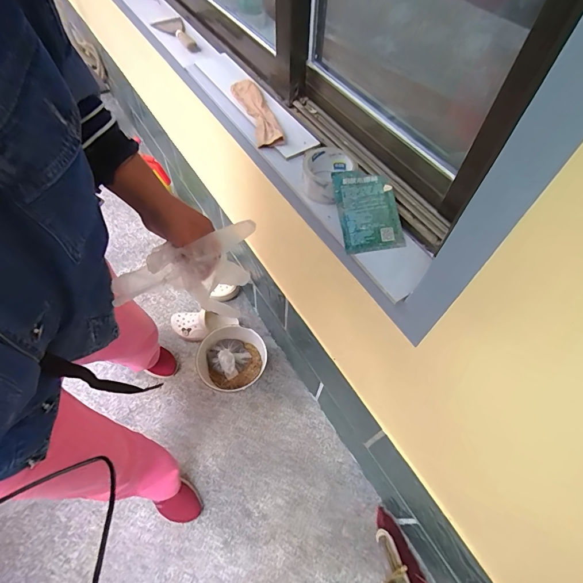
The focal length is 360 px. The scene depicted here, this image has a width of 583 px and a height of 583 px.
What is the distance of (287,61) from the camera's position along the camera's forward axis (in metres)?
0.716

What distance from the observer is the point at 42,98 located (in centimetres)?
23.2

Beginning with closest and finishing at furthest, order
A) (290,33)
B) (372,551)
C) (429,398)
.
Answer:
1. (290,33)
2. (429,398)
3. (372,551)

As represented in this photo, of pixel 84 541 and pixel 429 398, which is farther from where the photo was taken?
pixel 84 541

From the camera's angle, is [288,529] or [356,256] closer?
[356,256]

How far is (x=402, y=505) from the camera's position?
0.902 meters

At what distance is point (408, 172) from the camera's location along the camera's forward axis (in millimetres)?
598

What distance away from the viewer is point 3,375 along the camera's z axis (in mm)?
245

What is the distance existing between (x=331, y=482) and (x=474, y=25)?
3.898 feet

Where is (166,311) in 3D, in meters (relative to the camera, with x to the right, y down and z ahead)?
(-0.485, 0.077, 1.381)

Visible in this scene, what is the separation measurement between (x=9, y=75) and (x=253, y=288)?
1.055 metres

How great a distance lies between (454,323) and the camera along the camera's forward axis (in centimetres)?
65.2

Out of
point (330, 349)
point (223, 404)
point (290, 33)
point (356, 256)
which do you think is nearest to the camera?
point (356, 256)

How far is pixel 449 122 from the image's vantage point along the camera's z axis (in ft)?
2.334

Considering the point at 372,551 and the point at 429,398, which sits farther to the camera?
the point at 372,551

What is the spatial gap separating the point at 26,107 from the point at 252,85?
631 millimetres

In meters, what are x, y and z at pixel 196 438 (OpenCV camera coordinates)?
(-0.302, 0.468, 1.131)

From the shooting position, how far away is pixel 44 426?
0.440 meters

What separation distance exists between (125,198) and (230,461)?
903 mm

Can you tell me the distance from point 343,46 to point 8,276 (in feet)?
2.946

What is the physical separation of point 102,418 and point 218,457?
1.691 feet

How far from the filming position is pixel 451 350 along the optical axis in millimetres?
675

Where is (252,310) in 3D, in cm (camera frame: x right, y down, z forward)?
(-14.8, 7.1, 135.6)
